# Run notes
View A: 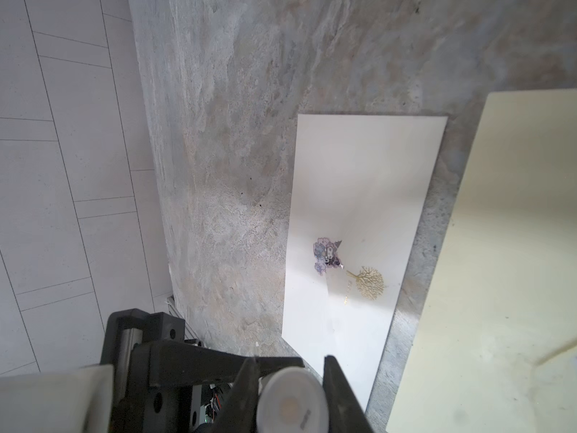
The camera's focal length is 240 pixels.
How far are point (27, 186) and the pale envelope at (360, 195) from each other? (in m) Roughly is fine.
about 0.68 m
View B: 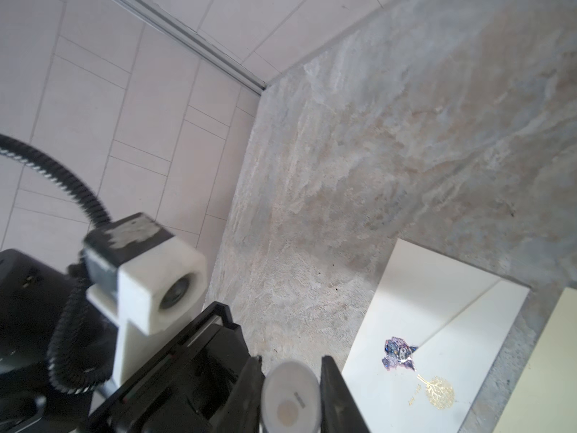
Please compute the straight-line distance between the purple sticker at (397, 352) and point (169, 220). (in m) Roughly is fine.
about 0.63 m
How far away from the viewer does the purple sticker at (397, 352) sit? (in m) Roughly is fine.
about 0.24 m
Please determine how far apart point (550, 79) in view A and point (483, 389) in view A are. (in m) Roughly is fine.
about 0.14 m
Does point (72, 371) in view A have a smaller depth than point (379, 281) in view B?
yes
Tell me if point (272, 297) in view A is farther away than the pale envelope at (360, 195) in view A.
yes
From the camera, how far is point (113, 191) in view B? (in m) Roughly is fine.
about 0.59 m
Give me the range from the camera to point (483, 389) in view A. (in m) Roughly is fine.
about 0.13 m
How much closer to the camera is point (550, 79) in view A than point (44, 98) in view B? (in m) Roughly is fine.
0.42 m
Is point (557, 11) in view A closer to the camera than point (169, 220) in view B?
yes
